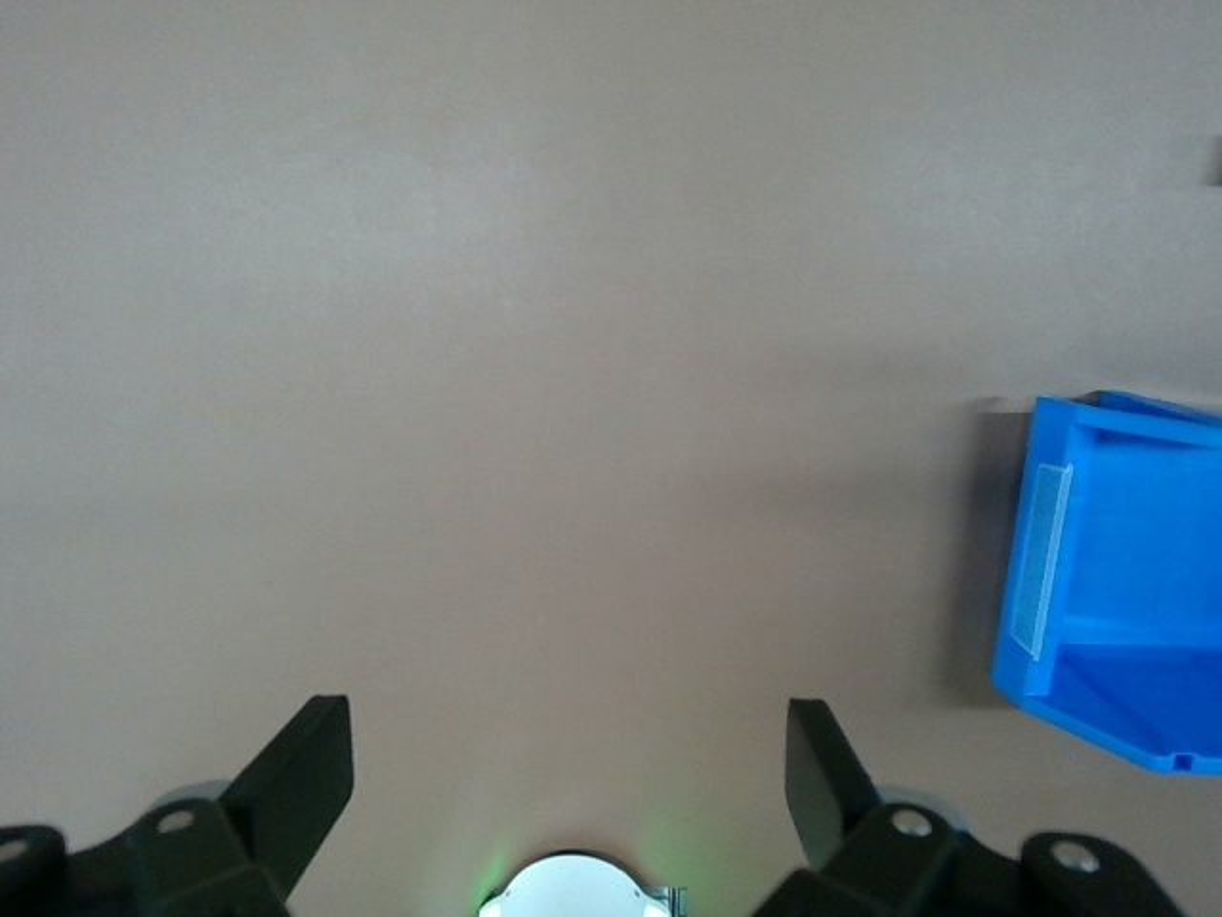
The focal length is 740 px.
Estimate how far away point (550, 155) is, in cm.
56.1
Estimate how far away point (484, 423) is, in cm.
61.4
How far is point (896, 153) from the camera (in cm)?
54.7
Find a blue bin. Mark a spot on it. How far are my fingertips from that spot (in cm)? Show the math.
Where the fingertips would meet: pixel (570, 746), depth: about 16.4 cm
Blue bin: pixel (1110, 639), depth: about 62.7 cm
Forward = object depth - fingertip depth = 62.7 - 16.4 = 46.3 cm
Right of the fingertips: about 43.2 cm
Down from the fingertips: about 8.5 cm
Total distance = sqrt(forward^2 + right^2 + down^2) = sqrt(46.3^2 + 43.2^2 + 8.5^2) = 63.9 cm
